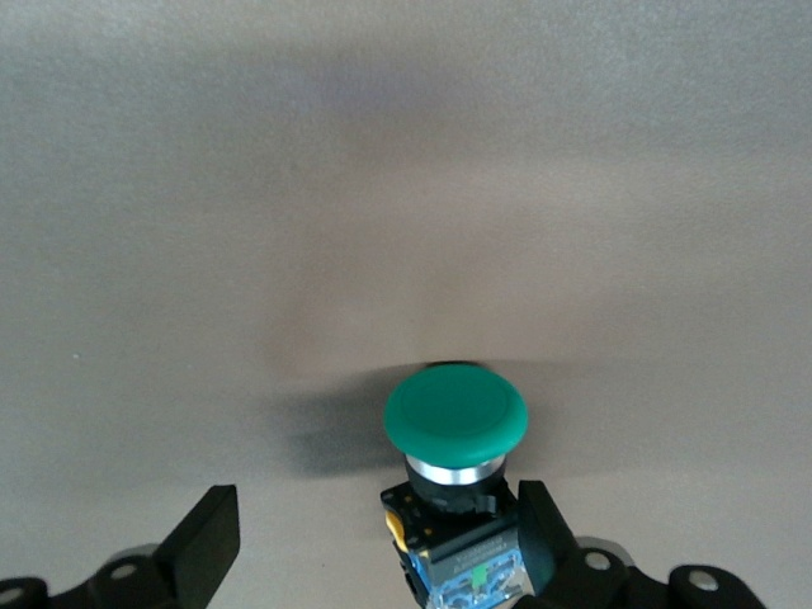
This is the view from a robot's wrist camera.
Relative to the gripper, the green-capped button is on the right.
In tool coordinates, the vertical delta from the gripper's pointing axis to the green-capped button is 0.038 m up.
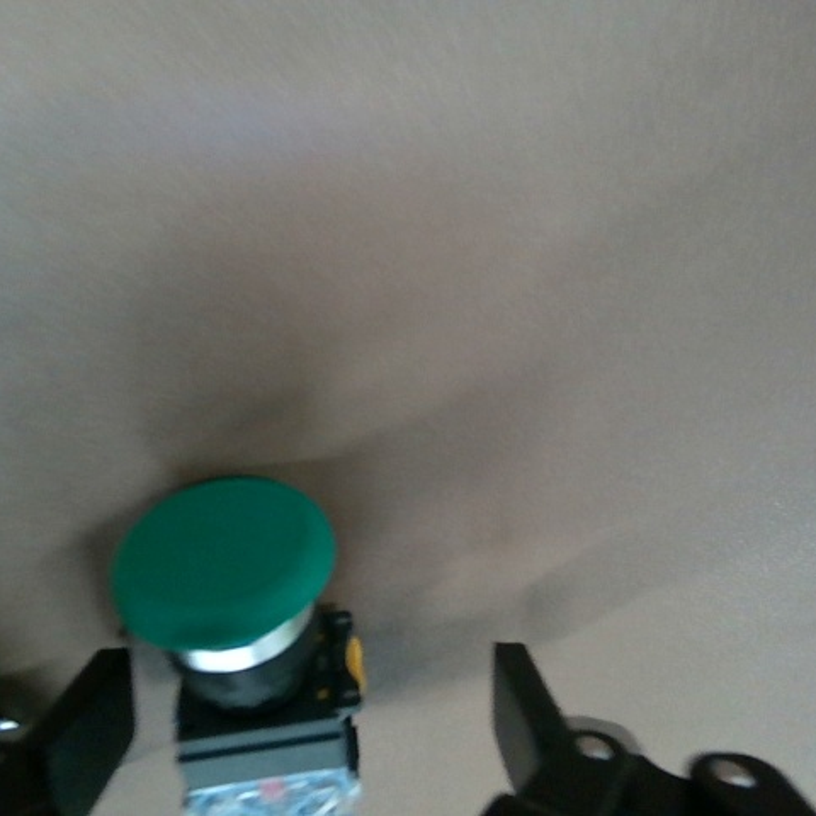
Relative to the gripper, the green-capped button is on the left.
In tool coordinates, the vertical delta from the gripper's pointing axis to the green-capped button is 0.043 m up.
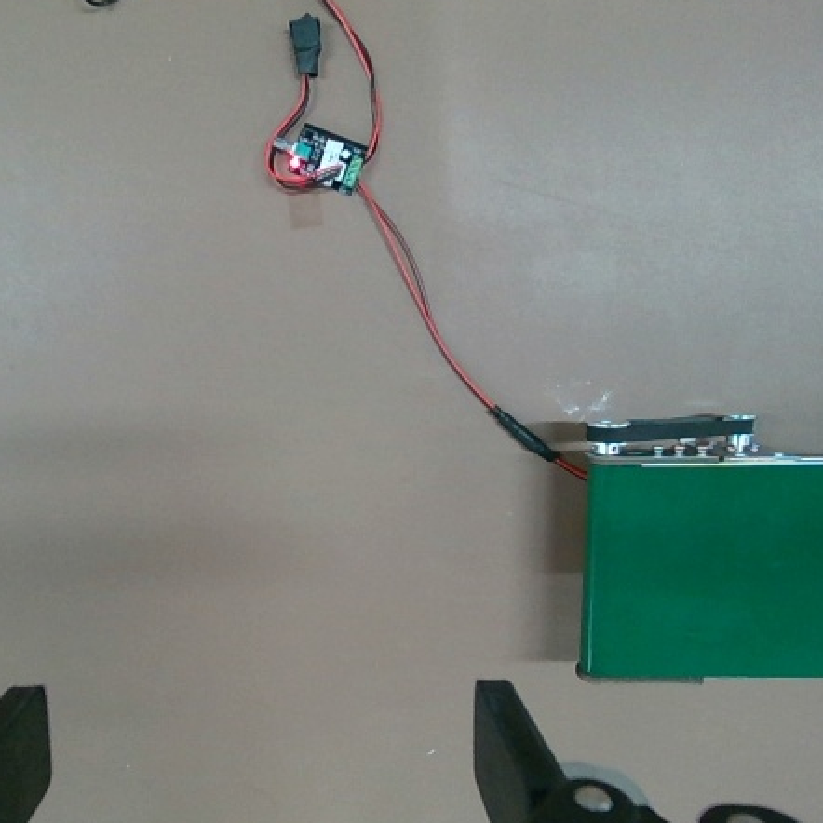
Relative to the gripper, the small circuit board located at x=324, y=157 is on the right.
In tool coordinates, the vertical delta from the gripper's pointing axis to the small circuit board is 0.221 m up.
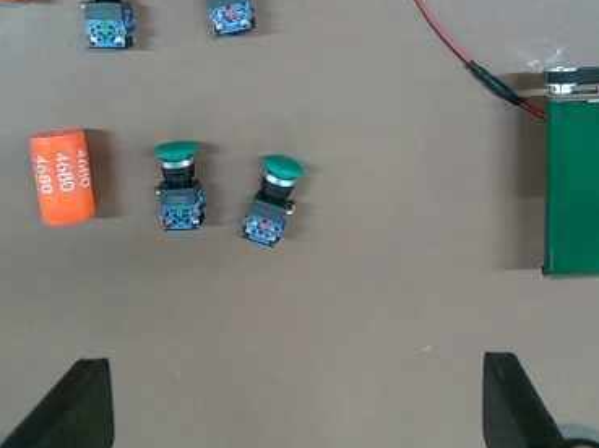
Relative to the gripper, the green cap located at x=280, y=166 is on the left.
